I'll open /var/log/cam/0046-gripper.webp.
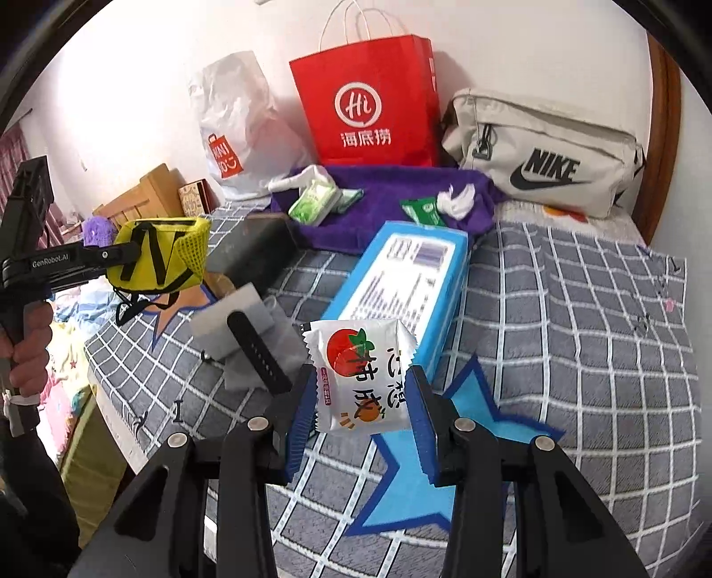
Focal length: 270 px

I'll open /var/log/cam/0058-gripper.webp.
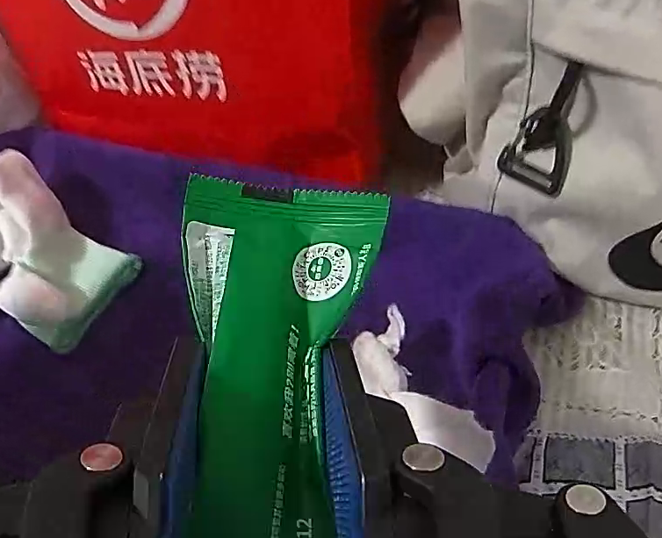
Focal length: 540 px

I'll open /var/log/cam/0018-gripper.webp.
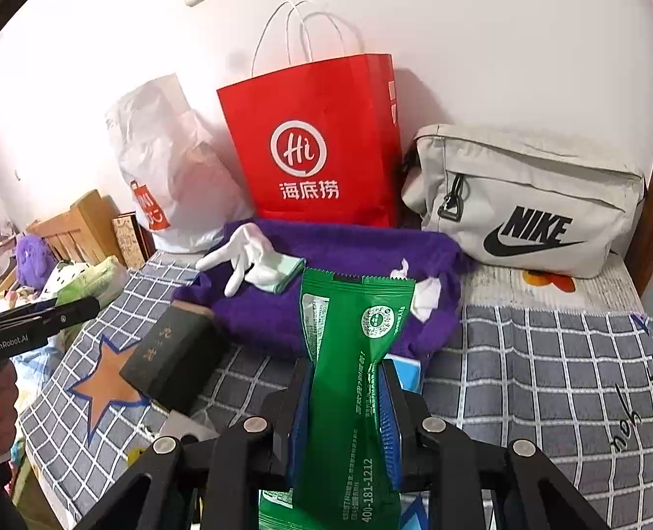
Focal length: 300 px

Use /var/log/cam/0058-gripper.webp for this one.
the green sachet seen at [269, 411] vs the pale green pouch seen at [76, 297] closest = the green sachet
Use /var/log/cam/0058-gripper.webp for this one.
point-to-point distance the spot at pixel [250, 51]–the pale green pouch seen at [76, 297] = 15.8cm
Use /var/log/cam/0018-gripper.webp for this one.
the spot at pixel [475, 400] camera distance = 23.1cm
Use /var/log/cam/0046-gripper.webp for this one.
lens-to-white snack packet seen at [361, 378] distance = 12.1cm
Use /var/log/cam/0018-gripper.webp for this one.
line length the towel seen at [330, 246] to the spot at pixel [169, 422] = 32.5cm
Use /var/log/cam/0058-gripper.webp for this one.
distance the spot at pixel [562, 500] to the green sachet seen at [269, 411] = 5.9cm
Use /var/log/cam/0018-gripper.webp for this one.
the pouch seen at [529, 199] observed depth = 29.7cm
